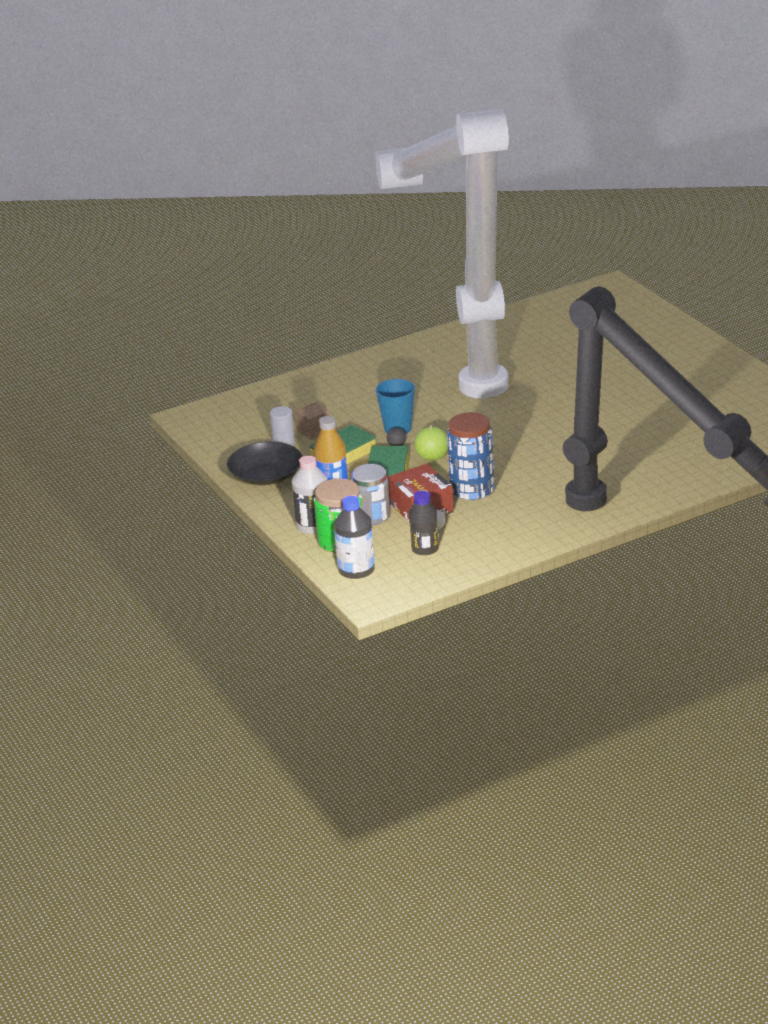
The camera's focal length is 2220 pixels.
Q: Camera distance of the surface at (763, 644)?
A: 5.28 meters or so.
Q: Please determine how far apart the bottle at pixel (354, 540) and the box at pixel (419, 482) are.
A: Around 0.26 meters, point to point.
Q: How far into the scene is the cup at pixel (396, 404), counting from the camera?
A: The cup at pixel (396, 404) sits about 4.45 meters away.
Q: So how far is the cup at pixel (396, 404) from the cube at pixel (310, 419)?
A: Around 0.18 meters.
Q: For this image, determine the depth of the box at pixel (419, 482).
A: Its depth is about 4.22 meters.
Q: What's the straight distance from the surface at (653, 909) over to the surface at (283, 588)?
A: Straight line: 1.49 meters.
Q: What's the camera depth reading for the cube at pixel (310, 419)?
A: It's about 4.48 meters away.
